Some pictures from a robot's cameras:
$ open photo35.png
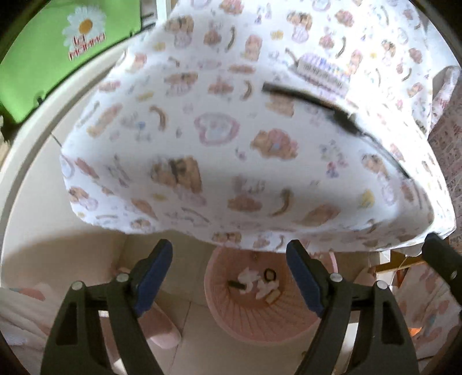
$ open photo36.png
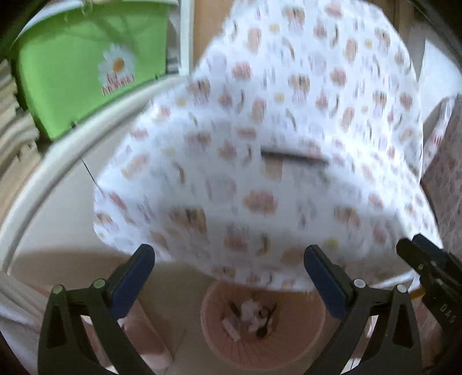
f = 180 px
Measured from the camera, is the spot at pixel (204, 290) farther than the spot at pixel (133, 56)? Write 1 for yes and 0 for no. 1
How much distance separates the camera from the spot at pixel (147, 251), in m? about 0.093 m
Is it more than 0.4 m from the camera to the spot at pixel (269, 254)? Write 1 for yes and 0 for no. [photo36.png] 0
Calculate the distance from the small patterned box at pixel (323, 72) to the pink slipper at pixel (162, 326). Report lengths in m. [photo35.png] about 0.598 m
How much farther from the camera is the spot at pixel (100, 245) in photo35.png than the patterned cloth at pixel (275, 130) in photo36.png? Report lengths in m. 0.084 m
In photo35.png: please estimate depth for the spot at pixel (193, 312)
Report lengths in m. about 0.410 m
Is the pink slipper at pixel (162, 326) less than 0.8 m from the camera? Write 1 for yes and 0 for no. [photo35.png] 1
